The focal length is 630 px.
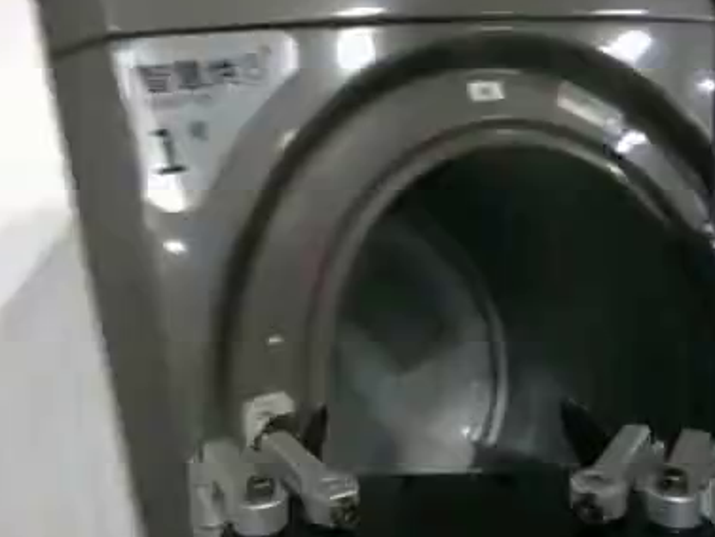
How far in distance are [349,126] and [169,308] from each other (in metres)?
0.183

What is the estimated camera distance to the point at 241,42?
0.466 m

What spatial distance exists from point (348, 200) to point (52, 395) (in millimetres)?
792

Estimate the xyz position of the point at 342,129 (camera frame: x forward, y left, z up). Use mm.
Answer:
(469, 10, 102)

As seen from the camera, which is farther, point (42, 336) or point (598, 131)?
point (42, 336)

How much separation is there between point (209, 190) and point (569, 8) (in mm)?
388

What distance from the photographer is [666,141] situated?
582mm

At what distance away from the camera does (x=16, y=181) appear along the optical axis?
3.658ft

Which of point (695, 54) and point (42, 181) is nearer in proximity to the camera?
point (695, 54)

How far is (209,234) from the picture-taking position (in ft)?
1.446

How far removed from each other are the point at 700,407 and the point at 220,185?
515mm

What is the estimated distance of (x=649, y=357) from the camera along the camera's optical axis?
25.55 inches

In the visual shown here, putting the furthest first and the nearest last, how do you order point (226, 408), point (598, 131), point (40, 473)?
point (40, 473) > point (598, 131) > point (226, 408)

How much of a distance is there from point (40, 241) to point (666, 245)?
974 millimetres

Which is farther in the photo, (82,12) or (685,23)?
(685,23)

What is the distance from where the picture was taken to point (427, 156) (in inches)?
19.47

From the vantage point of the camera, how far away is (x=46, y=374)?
3.455ft

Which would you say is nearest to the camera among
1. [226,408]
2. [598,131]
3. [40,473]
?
[226,408]

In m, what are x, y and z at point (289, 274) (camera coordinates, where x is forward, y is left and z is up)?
(0.454, 0.047, -0.004)

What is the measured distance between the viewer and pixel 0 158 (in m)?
1.117

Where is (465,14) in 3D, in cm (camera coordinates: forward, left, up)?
(53.8, -9.5, 22.1)

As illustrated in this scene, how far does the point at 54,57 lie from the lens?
452mm

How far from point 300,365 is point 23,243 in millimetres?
820
